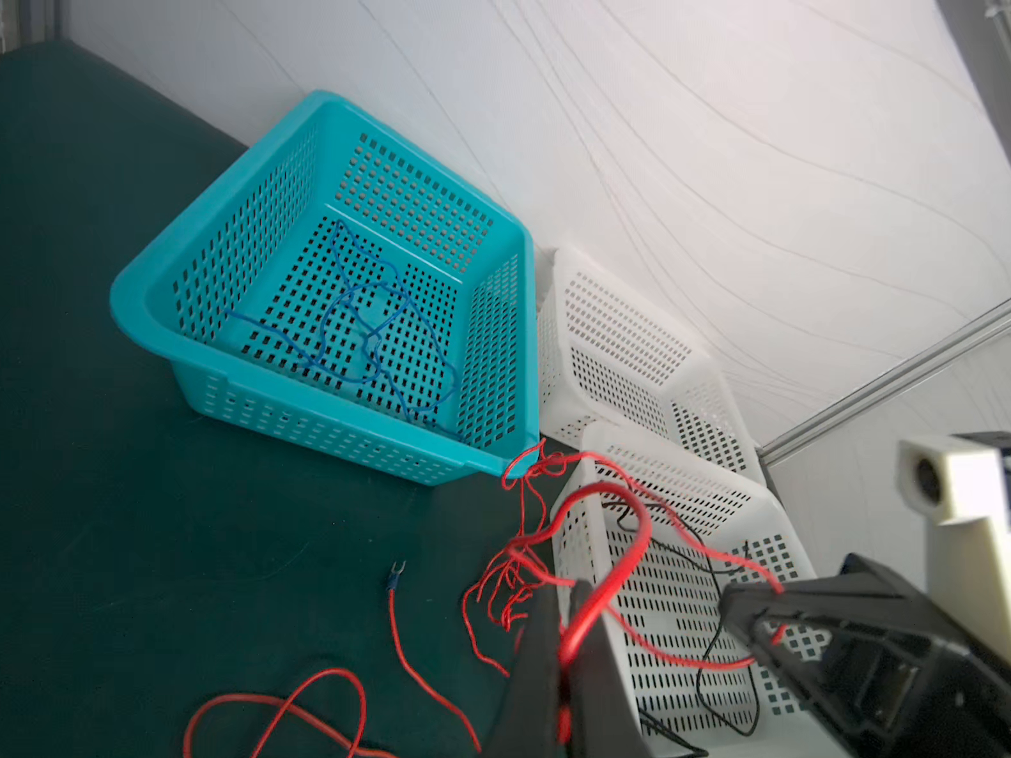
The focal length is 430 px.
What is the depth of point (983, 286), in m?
0.667
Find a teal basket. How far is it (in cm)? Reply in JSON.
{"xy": [331, 296], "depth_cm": 42.5}
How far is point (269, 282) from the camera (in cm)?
38.7
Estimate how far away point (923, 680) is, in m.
0.171
